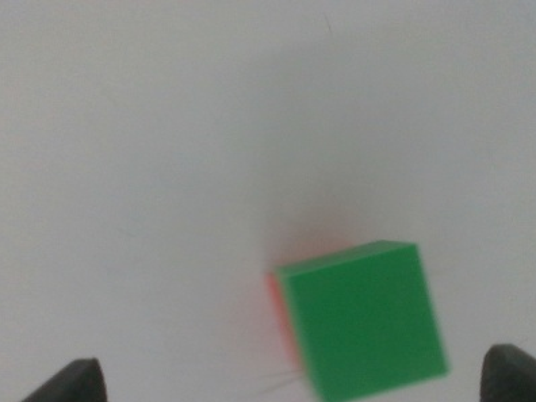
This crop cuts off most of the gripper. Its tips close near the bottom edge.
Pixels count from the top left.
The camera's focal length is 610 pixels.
**Question:** Distance from the jaw tips to the green cube located at [366, 322] along the approach axis?
[A] 0.044m
[B] 0.083m
**Answer:** B

**Question:** Would the gripper have to move left or right to meet the green cube located at [366, 322]?
[A] right
[B] left
**Answer:** A

